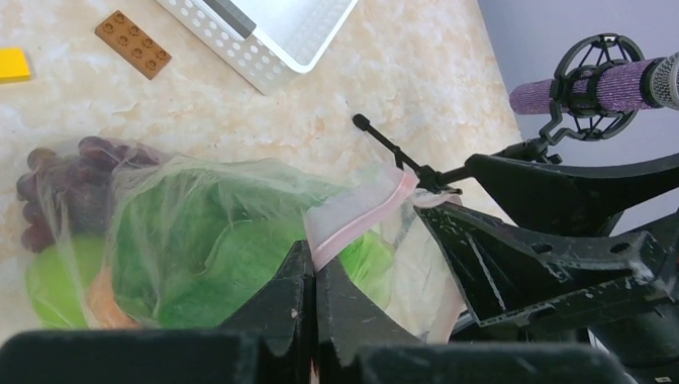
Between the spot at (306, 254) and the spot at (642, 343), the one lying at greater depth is the spot at (642, 343).
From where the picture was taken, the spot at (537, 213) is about 29.1 centimetres away.
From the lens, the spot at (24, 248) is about 32.3 centimetres away.
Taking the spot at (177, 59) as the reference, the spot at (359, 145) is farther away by 12.1 centimetres.
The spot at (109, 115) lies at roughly 38.4 centimetres from the camera.
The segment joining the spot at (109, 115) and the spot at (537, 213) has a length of 35.9 centimetres.
